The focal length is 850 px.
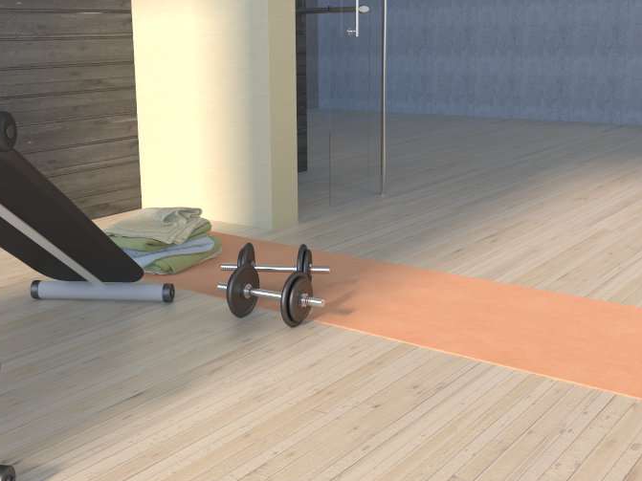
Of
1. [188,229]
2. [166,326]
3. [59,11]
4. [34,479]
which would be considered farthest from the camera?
[59,11]

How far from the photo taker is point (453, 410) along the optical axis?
6.79 ft

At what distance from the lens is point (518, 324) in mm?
2653

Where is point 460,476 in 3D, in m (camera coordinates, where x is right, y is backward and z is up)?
(0.28, -1.77, -0.48)

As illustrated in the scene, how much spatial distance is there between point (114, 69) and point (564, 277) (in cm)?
237

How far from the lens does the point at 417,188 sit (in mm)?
4909

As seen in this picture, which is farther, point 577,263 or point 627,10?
point 627,10

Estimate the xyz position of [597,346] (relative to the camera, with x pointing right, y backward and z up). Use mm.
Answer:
(788, -2473, -302)

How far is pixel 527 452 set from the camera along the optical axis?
1868 mm

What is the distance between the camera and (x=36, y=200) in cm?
205

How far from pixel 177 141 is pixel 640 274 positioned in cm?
222

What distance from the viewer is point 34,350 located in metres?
2.45

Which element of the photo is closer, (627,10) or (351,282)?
(351,282)

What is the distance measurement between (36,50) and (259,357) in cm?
213

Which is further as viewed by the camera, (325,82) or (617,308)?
(325,82)

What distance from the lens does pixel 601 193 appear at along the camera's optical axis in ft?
15.5

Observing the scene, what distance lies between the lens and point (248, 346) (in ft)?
8.14

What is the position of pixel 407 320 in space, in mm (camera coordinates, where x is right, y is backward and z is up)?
(269, -2690, -252)

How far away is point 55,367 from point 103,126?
2.06m

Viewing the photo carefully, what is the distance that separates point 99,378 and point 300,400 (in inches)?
22.0

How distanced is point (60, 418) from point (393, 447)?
79cm

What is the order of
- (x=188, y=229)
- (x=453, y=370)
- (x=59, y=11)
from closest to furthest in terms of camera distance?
(x=453, y=370) → (x=188, y=229) → (x=59, y=11)

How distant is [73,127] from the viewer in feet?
13.1
